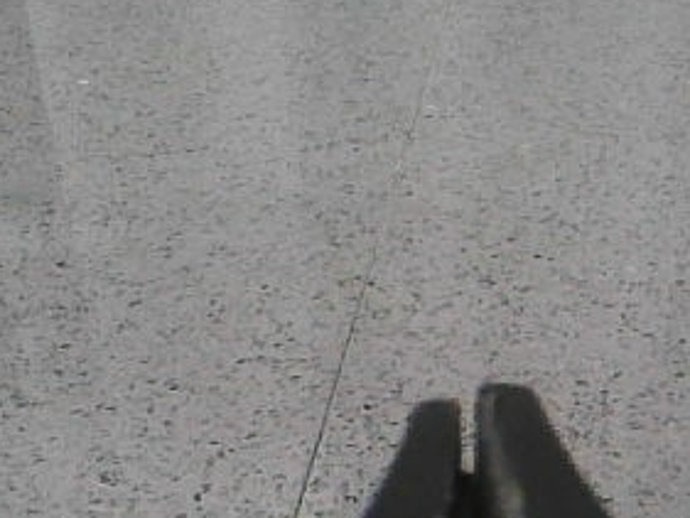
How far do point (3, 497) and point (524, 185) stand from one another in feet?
0.74

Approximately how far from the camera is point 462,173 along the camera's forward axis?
482 millimetres

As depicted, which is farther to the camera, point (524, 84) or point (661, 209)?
point (524, 84)

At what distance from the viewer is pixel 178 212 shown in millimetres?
466

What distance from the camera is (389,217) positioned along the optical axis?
459mm

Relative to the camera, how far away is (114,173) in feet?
1.61

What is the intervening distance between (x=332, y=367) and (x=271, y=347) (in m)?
0.02

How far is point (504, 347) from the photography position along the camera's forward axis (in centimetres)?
39.3

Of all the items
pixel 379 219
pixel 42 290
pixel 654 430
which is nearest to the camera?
pixel 654 430

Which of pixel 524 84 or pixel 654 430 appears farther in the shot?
pixel 524 84

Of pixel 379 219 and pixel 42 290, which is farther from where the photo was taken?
pixel 379 219

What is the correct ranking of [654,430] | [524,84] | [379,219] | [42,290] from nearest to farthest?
[654,430] → [42,290] → [379,219] → [524,84]

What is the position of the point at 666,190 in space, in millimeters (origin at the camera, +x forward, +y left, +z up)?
(467, -126, 27)

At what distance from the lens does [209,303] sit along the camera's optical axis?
420 millimetres

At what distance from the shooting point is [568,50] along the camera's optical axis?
573 mm

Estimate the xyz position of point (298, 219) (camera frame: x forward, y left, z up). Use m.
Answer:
(0.460, 0.018, 0.015)

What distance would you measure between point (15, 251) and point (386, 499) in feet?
1.24

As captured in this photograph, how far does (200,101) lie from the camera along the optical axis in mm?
540

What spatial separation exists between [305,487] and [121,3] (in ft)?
1.18

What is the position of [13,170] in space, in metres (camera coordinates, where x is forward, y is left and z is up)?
(0.496, 0.131, 0.036)

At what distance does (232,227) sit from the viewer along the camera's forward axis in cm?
45.7

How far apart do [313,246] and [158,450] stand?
0.356 ft

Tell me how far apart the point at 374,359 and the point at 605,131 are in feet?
0.58
